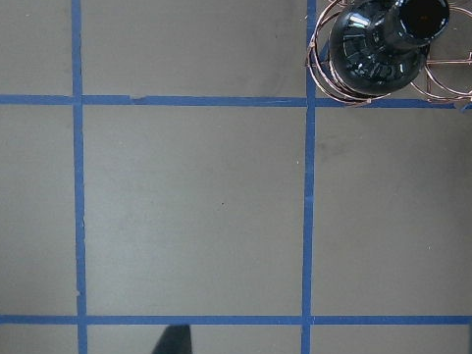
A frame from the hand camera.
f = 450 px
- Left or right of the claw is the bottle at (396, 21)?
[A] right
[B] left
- [A] right
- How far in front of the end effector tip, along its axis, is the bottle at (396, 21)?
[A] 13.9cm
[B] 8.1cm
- [B] 8.1cm
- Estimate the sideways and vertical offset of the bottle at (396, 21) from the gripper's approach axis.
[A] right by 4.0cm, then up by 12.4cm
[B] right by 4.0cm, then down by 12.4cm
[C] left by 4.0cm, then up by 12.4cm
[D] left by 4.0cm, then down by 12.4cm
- [A] right by 4.0cm, then up by 12.4cm
